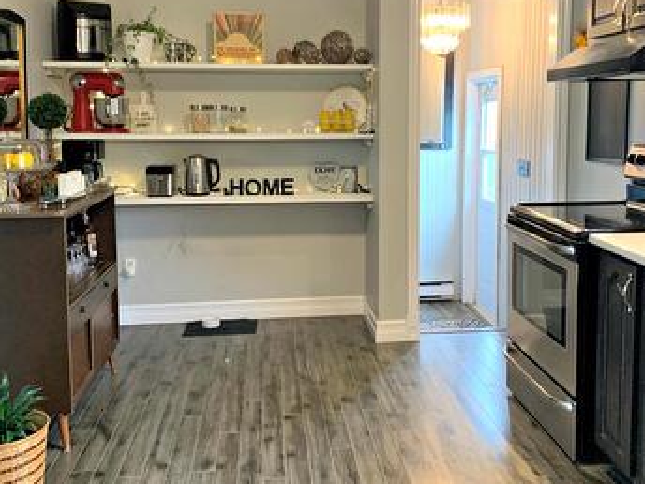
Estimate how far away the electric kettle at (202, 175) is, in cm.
420.3
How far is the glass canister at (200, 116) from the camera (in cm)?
418.0
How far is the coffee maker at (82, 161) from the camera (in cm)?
413.3
